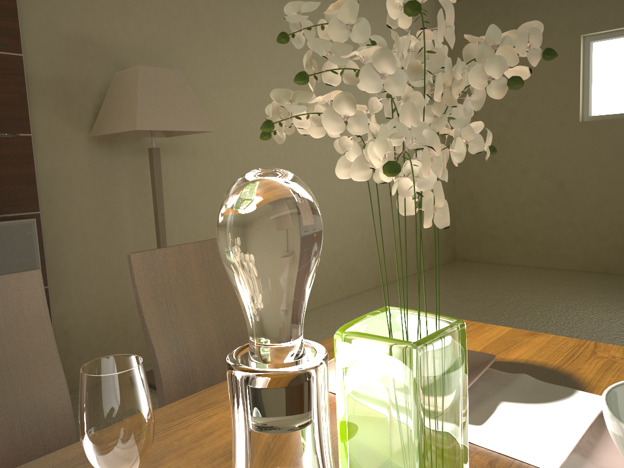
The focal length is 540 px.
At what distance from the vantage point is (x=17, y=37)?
9.03 feet

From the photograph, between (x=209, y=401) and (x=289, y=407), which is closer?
(x=289, y=407)

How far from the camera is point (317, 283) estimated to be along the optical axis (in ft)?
15.3

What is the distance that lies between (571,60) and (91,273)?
4931 mm

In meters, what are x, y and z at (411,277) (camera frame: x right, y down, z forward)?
(1.05, 0.46, 5.71)

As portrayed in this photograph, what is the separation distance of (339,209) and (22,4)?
2.85 meters

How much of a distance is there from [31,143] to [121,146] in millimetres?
532

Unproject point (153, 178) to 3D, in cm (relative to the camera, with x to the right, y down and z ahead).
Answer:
(-89, -32, 306)

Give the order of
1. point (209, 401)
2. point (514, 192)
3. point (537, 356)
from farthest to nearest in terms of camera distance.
1. point (514, 192)
2. point (537, 356)
3. point (209, 401)

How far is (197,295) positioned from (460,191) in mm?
5342

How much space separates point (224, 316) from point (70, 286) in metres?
1.84

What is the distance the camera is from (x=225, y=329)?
157cm

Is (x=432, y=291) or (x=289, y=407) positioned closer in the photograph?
(x=289, y=407)

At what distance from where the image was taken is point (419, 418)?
0.55 metres

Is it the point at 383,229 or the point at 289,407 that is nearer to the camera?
the point at 289,407

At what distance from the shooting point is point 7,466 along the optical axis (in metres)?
1.11

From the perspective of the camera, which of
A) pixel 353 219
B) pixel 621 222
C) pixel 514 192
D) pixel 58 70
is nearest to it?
pixel 58 70

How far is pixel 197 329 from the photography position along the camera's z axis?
150 centimetres

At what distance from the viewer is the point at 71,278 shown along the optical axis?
10.0ft

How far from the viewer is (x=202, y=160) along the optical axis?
145 inches

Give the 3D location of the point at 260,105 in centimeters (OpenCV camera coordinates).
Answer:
(-39, -96, 406)

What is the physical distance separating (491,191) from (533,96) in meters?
1.11

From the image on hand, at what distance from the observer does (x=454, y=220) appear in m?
6.46
